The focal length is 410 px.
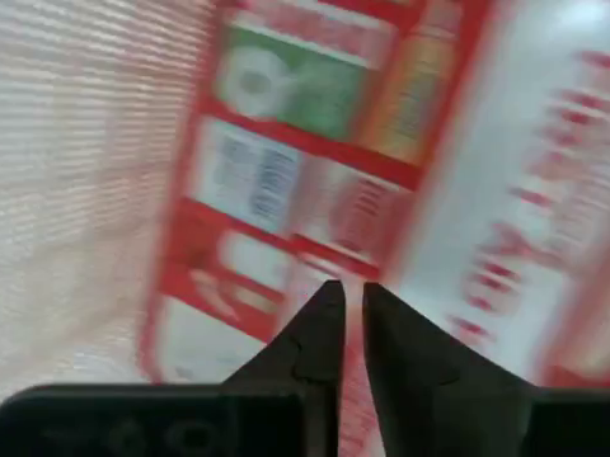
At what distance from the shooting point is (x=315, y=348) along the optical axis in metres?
0.070

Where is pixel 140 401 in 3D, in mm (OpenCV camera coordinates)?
(-14, 15, 35)

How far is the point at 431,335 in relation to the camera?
73 millimetres

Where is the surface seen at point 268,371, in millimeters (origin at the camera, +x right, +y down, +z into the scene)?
(-5, 22, 62)

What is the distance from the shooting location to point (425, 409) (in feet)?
0.198

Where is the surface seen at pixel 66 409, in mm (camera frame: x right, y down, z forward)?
(-20, 15, 35)

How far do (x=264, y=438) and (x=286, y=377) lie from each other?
0.025 meters

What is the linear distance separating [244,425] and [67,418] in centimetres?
1.5

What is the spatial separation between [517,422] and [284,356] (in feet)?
0.126

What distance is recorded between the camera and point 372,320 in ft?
0.295

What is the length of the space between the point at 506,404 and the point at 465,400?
0.013m

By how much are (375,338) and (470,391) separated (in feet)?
0.111

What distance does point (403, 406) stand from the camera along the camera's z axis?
7.0cm

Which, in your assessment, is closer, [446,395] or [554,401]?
[554,401]

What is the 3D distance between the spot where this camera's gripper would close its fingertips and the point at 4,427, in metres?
0.083

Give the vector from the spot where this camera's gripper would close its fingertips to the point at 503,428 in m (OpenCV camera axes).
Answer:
(0.005, -0.001, -0.070)

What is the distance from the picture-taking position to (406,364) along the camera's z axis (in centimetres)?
6.8

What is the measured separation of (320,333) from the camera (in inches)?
2.97

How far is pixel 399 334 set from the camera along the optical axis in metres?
0.075

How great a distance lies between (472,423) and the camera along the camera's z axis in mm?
45
